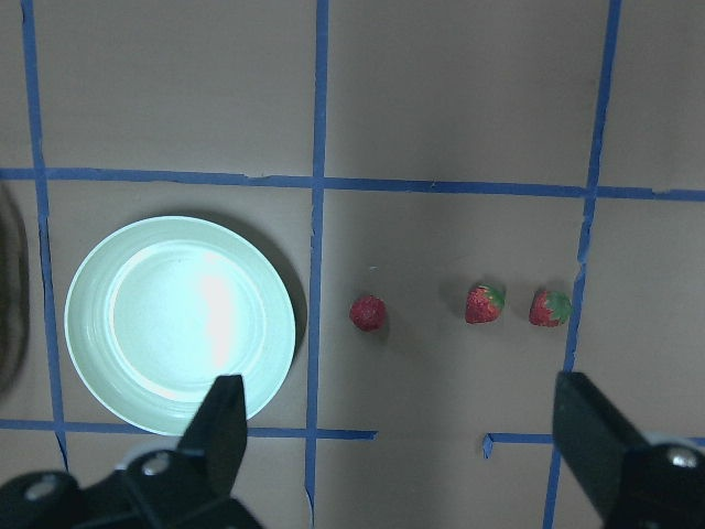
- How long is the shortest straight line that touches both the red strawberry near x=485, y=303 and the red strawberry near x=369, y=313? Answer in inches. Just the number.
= 2.7
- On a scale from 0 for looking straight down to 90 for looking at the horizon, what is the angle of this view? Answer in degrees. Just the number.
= 12
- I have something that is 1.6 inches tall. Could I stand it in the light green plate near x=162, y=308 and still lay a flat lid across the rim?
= no
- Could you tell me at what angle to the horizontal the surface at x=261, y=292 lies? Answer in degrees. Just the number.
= 20
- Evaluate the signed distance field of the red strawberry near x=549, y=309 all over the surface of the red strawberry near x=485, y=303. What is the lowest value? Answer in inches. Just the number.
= 1.1
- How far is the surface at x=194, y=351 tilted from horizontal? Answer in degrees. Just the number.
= 1
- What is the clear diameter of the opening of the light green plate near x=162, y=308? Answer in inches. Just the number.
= 7.1
